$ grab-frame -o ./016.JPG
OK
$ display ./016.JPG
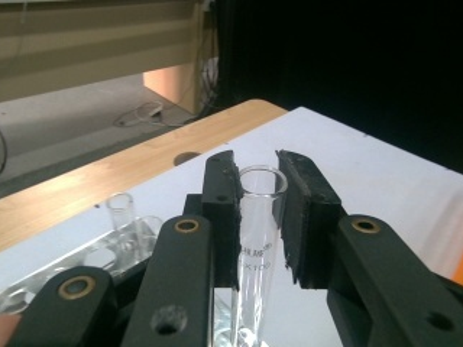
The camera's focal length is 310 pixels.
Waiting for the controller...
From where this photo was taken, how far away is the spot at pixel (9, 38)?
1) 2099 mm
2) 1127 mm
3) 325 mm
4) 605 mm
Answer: 2)
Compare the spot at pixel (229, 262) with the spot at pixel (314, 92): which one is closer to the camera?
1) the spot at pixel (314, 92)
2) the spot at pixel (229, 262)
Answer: 2)
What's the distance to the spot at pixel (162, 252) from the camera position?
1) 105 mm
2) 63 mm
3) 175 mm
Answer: 2)
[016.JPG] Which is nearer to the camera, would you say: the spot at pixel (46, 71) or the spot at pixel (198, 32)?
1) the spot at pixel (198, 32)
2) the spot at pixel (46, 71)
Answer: 2)
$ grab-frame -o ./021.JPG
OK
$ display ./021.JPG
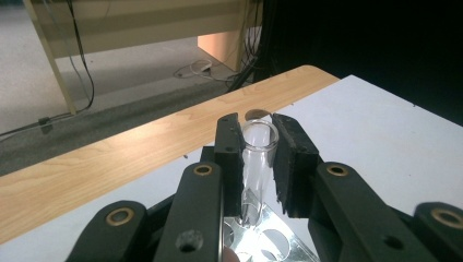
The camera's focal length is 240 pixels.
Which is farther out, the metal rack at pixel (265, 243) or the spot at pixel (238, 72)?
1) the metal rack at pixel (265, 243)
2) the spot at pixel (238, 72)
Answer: 2)
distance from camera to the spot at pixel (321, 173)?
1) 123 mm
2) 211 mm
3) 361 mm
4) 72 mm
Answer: 4)
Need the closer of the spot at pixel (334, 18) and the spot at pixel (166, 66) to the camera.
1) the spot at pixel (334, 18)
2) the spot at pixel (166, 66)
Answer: 1)
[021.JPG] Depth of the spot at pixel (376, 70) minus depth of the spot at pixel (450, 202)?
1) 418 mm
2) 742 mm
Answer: 2)
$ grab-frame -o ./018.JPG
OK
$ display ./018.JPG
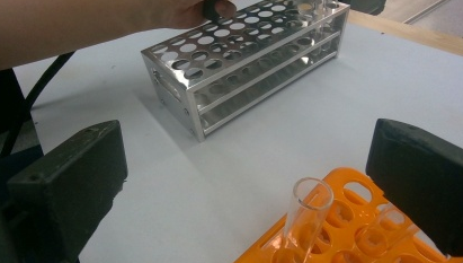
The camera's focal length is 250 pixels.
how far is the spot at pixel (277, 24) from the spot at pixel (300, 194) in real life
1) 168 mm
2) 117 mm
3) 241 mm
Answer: 3)
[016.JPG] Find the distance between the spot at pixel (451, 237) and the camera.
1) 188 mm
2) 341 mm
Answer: 2)
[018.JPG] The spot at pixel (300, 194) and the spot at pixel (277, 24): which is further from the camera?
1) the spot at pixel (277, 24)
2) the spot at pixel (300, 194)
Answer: 1)
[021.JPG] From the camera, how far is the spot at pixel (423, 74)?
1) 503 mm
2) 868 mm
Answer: 2)
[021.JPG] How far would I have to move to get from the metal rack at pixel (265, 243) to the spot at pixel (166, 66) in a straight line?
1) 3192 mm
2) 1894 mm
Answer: 2)
